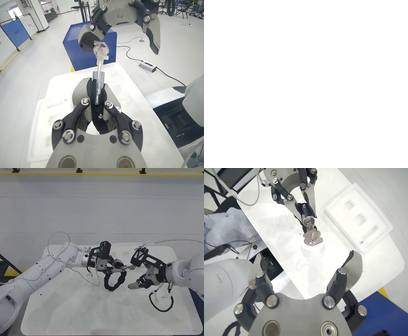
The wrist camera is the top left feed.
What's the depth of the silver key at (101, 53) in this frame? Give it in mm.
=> 121 millimeters
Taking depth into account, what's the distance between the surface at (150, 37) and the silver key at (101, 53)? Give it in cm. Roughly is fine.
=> 8 centimeters
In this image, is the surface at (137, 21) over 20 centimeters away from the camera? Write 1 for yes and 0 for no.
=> 0
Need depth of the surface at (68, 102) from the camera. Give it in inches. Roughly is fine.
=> 17 inches
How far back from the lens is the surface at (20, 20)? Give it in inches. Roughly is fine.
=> 130 inches
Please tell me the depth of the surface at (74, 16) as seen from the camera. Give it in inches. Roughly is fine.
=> 221 inches
